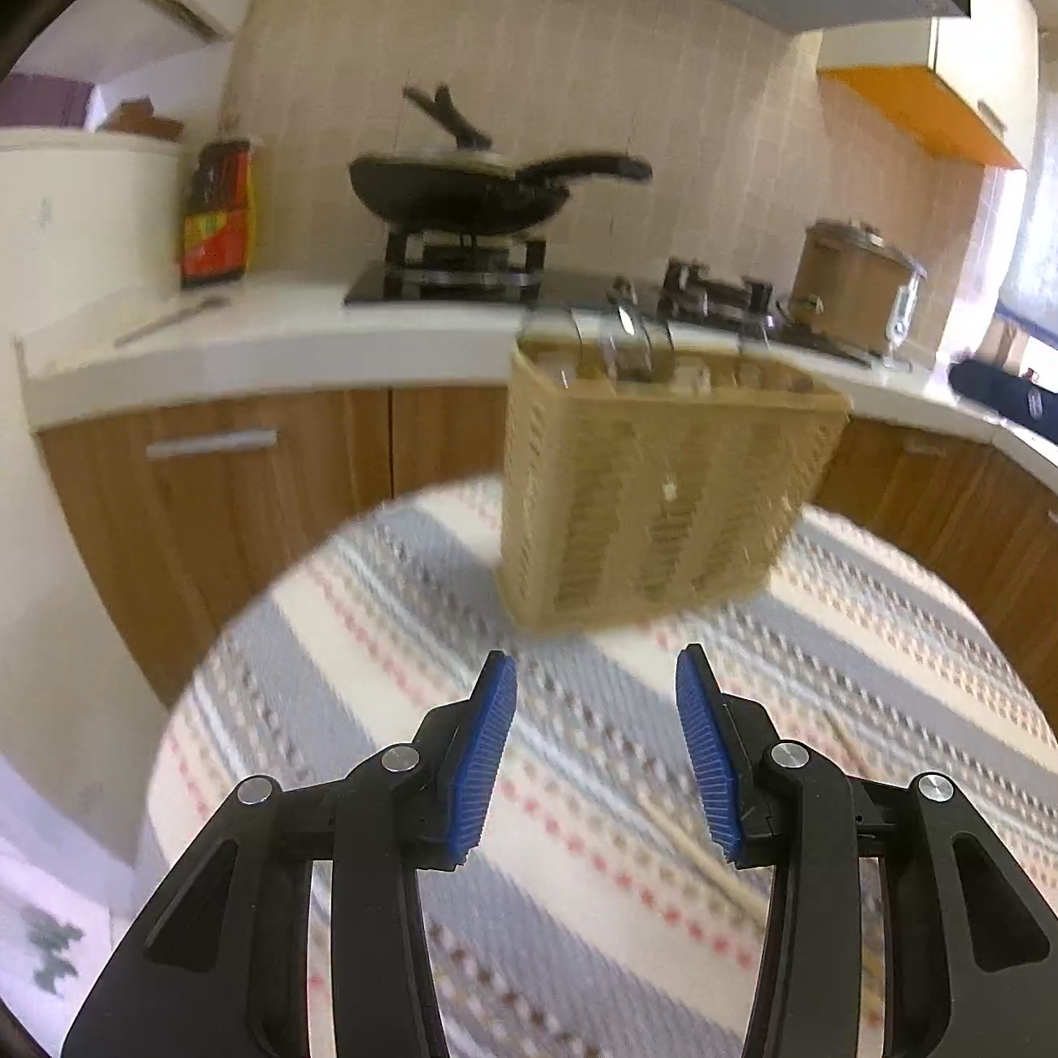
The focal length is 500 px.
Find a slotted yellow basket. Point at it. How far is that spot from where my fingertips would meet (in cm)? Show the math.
Where the fingertips would meet: at (597, 669), depth ≈ 13.1 cm
Slotted yellow basket: at (645, 501), depth ≈ 23.1 cm
Ahead = object depth − fingertip depth = 23.1 − 13.1 = 10.0 cm
Right of the fingertips ≈ 2.2 cm
Down from the fingertips ≈ -5.2 cm
Distance = √(ahead² + right² + down²) = √(10.0² + 2.2² + (-5.2)²) = 11.5 cm
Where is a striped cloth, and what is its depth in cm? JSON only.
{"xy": [596, 927], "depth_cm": 15.2}
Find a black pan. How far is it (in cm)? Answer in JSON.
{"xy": [465, 192], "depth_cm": 44.8}
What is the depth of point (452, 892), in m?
0.15
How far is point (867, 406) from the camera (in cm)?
57.9
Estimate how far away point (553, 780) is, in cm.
20.3
